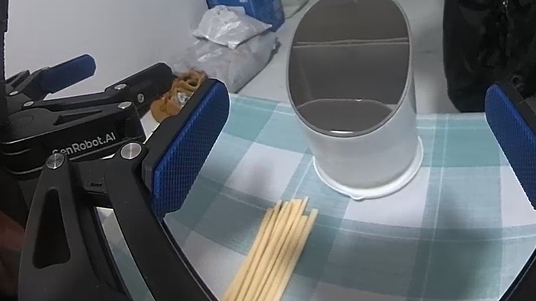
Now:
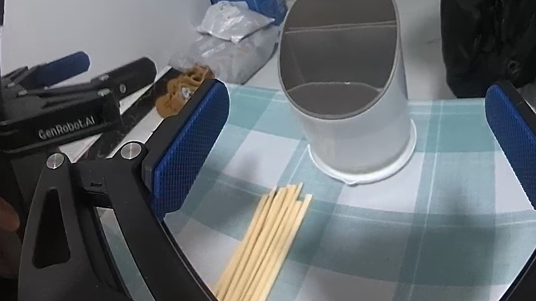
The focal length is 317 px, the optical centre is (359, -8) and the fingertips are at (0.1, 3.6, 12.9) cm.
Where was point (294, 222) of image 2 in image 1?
[301, 236]
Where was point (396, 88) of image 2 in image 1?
[408, 106]
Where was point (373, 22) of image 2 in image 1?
[384, 38]
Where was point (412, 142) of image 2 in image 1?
[419, 156]
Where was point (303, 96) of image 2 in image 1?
[312, 112]
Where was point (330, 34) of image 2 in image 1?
[341, 50]
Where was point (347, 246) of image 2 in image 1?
[355, 261]
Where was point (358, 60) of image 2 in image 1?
[369, 76]
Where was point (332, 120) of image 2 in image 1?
[342, 137]
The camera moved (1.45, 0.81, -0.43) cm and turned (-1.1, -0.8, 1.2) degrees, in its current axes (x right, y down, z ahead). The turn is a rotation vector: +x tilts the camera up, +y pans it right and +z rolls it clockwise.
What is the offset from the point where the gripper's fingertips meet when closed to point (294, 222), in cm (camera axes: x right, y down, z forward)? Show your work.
Same point in image 1: (301, 236)
Lens distortion: too large to triangulate
Depth by eye ≈ 23.4 cm
Right of the camera ≈ -6.0 cm
Down from the camera ≈ 21.4 cm
From the fingertips = (right, down, depth) - fingertips = (-6.0, 21.4, 23.4) - (0.1, 3.6, 12.9) = (-6.1, 17.8, 10.5) cm
If I closed now, would that point be between the fingertips? no
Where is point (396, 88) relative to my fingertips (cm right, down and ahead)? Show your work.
Same point in image 1: (408, 106)
Lens distortion: small
Corrected for the turn = (408, 106) rotated by (1.1, 0.8, -1.2) degrees = (415, 98)
Parallax in x = 415 - 396 = 19 px
Pixels from centre = 415 - 359 = 56 px
Depth = (focal length · move right - pixels from centre · move ahead) / parallax = (317 · 1.45 - 56 · (-0.43)) / 19 = (459.65 - (-24.08)) / 19 = 483.73 / 19 = 25.5 cm
Right of the camera ≈ 3.1 cm
Down from the camera ≈ 8.0 cm
From the fingertips = (right, down, depth) - fingertips = (3.1, 8.0, 25.5) - (0.1, 3.6, 12.9) = (3.0, 4.4, 12.6) cm
If I closed now, would that point be between the fingertips? no
